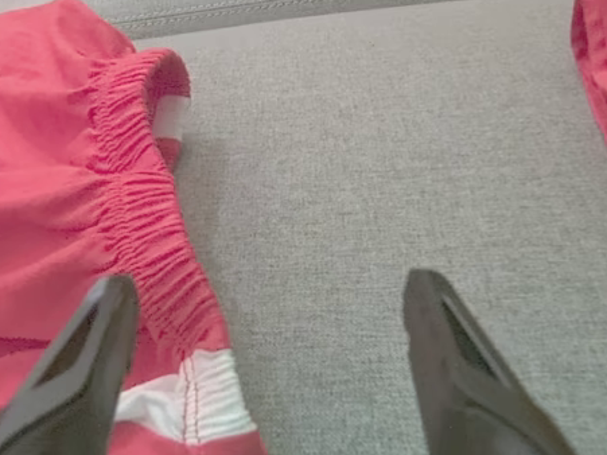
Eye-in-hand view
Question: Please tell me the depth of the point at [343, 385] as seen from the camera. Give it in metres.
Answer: around 0.176 metres

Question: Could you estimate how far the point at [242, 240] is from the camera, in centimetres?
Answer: around 22.2 centimetres

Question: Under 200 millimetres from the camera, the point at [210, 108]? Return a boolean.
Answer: false

